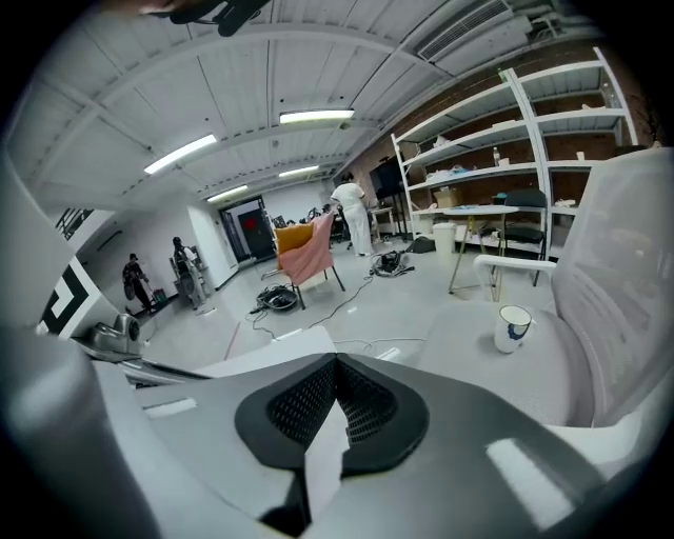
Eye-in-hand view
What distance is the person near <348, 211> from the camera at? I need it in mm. Maybe 2622 mm.
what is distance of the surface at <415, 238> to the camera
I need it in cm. About 258.2 cm from the camera.
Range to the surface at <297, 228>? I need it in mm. About 1395 mm.
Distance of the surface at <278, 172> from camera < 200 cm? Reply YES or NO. NO
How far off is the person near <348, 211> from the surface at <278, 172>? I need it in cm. Straight line: 309.7 cm.
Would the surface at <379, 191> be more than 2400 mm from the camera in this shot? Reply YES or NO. YES
